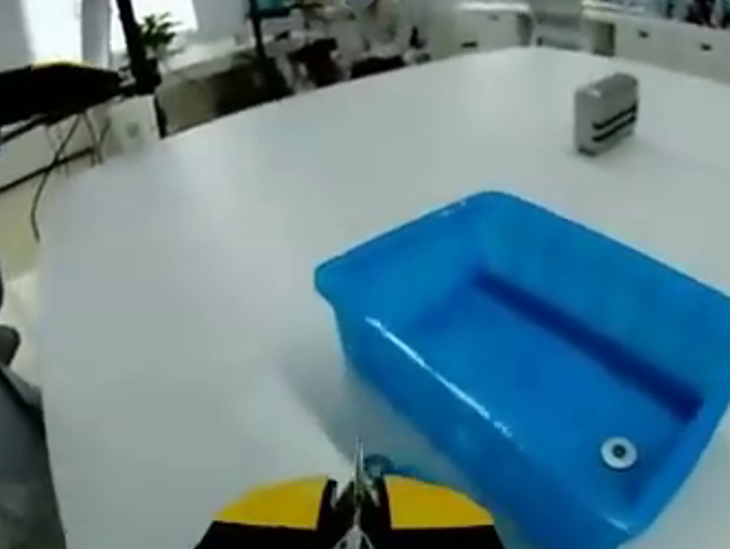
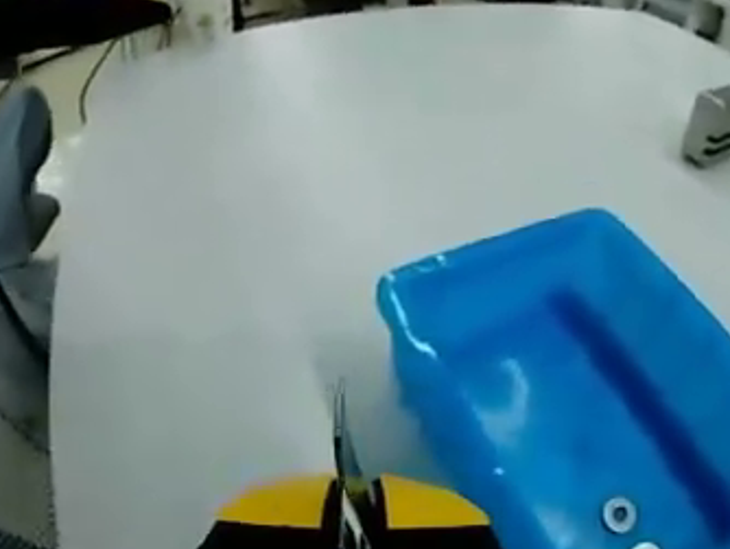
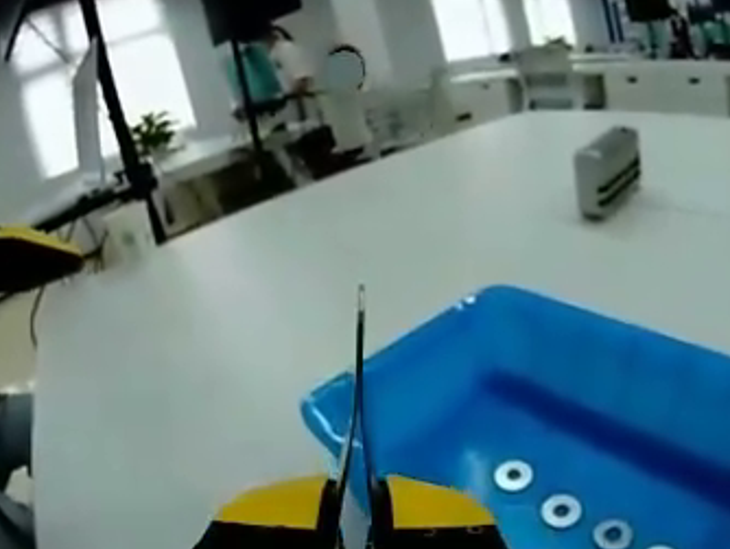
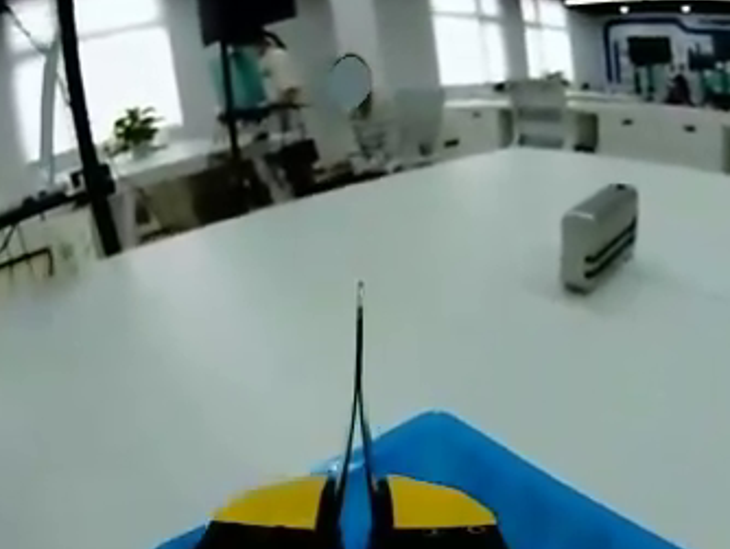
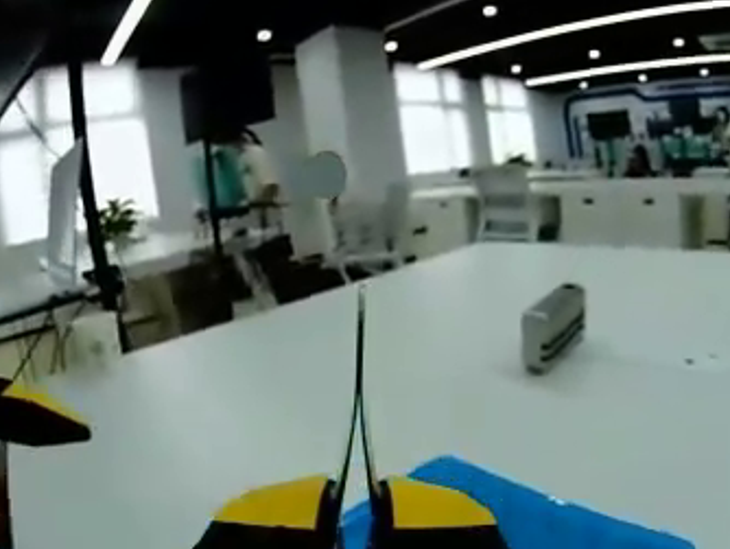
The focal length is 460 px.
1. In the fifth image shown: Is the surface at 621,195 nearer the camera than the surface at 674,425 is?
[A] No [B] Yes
[A]
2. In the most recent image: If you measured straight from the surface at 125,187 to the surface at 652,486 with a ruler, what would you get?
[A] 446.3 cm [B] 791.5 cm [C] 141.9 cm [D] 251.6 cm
[A]
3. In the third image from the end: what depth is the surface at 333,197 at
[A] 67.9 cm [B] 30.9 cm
[A]
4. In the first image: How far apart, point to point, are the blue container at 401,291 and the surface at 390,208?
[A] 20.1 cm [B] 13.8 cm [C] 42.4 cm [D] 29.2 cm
[B]
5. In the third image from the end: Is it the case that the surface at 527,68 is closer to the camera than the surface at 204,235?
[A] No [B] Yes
[A]
